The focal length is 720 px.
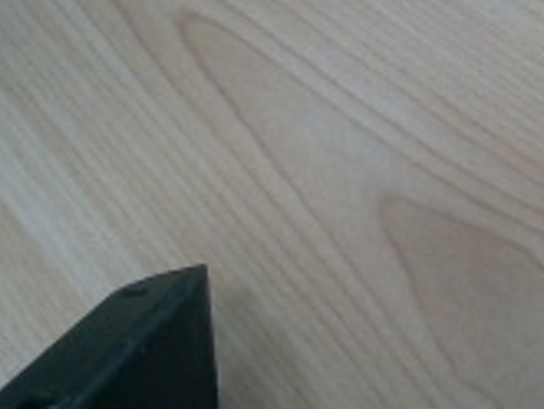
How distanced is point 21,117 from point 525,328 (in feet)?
0.32

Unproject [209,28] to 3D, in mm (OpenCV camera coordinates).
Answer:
(-11, -34, 148)

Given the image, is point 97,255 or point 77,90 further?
point 77,90

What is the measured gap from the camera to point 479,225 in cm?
11.4

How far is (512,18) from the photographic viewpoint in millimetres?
137

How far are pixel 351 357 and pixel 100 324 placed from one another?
0.04 m

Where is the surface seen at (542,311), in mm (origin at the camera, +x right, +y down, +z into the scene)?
(41, 16, 104)

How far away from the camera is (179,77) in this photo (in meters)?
0.14

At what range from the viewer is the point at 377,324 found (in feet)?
0.35

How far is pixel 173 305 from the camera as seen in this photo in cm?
8.3

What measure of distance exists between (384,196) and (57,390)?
0.221ft

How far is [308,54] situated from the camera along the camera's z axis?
140 millimetres

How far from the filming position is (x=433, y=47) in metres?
0.14

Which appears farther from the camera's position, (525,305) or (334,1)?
(334,1)

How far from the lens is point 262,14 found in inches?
5.82

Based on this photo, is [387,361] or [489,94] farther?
[489,94]

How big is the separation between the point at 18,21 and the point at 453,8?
85 mm

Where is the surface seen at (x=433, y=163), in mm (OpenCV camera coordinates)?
(28, -7, 122)

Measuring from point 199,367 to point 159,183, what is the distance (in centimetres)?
4.8

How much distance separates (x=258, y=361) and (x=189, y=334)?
0.080 ft

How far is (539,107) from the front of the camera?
0.409ft
